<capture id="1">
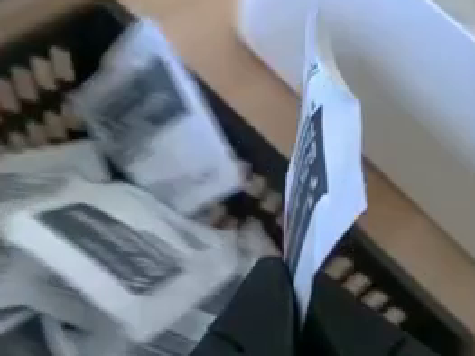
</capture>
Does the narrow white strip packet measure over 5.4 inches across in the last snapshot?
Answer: No
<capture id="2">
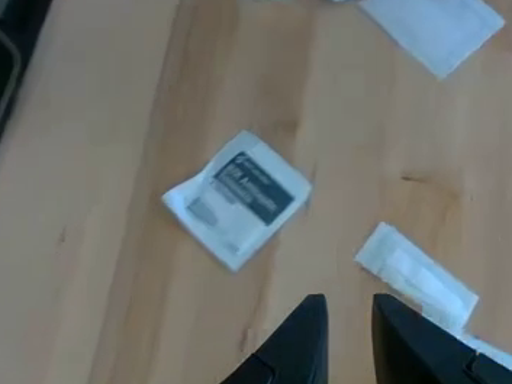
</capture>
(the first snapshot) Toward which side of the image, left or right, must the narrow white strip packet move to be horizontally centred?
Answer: right
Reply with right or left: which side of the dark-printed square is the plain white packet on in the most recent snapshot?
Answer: right
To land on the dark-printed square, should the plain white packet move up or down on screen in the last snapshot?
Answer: down
